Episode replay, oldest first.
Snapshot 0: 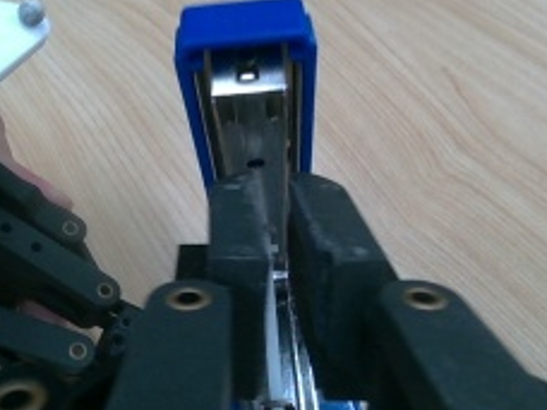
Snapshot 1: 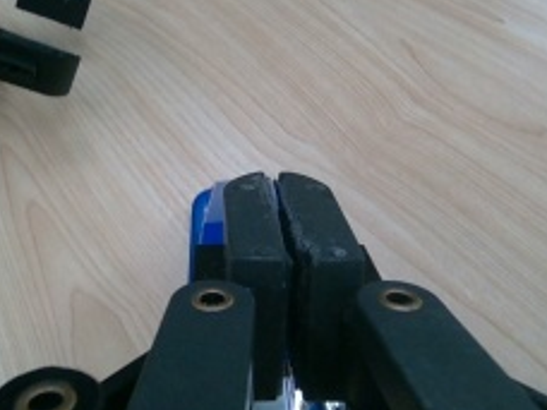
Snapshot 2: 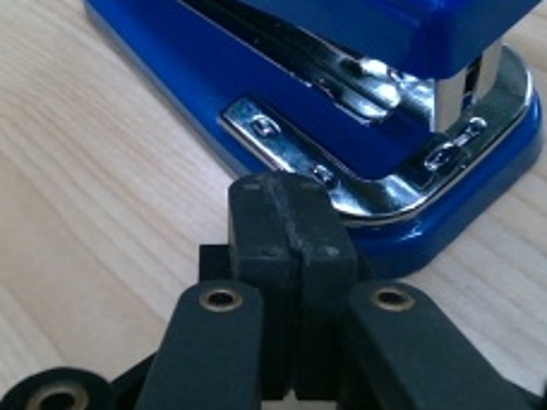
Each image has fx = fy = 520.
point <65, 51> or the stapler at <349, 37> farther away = point <65, 51>
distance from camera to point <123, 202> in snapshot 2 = 12.7 cm
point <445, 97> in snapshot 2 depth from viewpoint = 7.9 cm
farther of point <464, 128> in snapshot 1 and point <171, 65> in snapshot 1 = point <171, 65> in snapshot 1
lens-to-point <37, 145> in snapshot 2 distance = 14.1 cm
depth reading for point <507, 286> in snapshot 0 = 20.9 cm
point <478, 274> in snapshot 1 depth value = 21.6 cm
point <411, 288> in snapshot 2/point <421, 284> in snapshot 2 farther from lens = point <421, 284> in snapshot 2
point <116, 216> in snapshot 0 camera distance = 23.0 cm
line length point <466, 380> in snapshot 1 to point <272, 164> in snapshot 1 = 20.3 cm
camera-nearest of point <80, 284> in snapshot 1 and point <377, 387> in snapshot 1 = point <377, 387> in snapshot 1
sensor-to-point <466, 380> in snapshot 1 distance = 5.8 cm
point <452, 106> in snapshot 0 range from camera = 26.3 cm
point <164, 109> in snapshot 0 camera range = 26.7 cm
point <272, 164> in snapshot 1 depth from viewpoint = 25.6 cm
